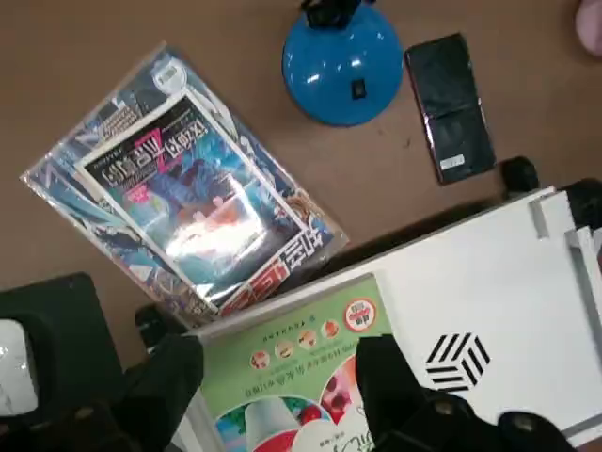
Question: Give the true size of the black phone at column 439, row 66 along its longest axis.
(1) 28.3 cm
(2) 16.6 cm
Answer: 2

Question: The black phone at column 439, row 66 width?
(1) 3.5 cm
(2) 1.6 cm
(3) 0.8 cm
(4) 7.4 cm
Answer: 4

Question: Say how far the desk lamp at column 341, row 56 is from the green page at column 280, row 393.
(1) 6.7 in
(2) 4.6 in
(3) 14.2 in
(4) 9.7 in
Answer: 3

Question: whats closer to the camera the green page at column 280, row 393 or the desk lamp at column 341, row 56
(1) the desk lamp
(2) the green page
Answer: 2

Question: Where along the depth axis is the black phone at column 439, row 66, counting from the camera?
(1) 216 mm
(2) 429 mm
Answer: 2

